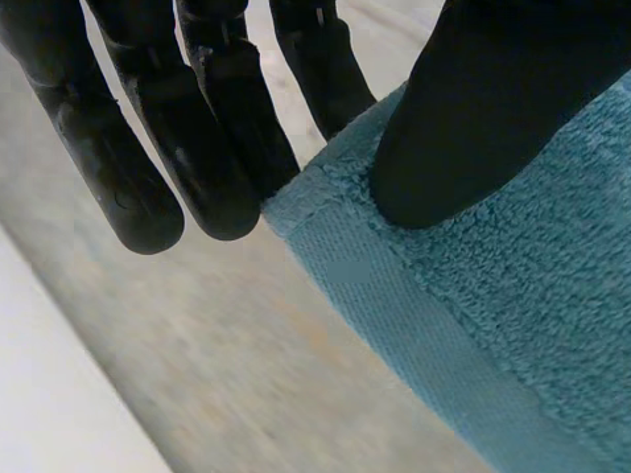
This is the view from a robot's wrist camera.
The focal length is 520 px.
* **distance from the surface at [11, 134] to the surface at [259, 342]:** 56 cm
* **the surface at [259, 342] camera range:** 57 cm
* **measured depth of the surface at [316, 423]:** 53 cm
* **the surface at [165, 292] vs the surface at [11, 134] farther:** the surface at [11, 134]
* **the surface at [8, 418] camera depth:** 46 cm
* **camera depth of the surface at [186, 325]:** 61 cm
